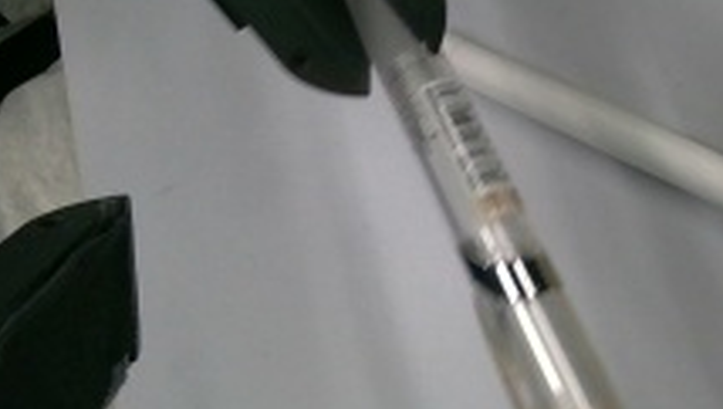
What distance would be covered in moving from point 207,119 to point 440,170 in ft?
0.51

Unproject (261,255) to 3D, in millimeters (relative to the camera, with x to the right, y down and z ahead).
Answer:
(-31, 16, 231)

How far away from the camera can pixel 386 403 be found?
0.21m

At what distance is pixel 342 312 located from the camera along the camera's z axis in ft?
0.72

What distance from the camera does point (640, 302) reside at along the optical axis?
19.8cm

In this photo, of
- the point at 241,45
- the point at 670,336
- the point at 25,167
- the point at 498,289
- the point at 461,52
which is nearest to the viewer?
the point at 498,289

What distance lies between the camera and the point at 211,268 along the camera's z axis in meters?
0.23

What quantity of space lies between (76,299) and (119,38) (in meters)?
0.21

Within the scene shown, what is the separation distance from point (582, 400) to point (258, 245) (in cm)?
15.3

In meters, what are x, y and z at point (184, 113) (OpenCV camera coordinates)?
(-0.060, -0.031, 0.249)

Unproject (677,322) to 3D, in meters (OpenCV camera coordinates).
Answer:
(0.084, 0.031, 0.194)

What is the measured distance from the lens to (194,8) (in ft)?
0.84

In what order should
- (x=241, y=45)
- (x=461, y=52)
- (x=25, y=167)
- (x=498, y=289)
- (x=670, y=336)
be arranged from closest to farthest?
(x=498, y=289) < (x=670, y=336) < (x=461, y=52) < (x=241, y=45) < (x=25, y=167)

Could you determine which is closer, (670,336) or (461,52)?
(670,336)

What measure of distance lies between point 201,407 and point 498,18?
15.0cm

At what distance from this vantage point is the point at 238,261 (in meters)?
0.23

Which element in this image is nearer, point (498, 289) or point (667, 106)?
point (498, 289)

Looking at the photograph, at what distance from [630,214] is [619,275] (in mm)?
17

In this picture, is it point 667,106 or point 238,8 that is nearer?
point 238,8

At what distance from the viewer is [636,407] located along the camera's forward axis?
19.3cm

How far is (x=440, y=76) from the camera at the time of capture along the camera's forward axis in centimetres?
11.1

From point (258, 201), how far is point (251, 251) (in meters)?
0.02

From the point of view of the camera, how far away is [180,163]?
9.68 inches
